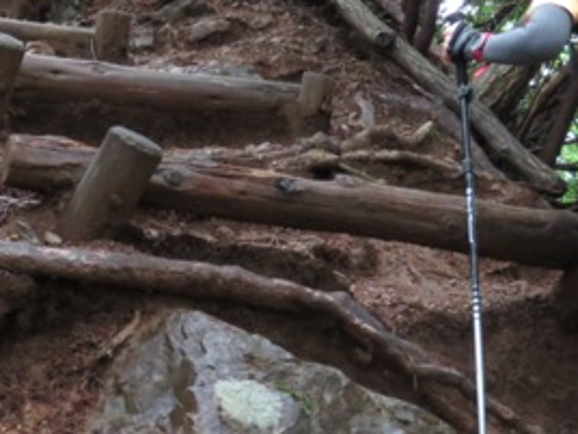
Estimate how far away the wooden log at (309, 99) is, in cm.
632.4
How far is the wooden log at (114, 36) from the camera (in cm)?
680.9
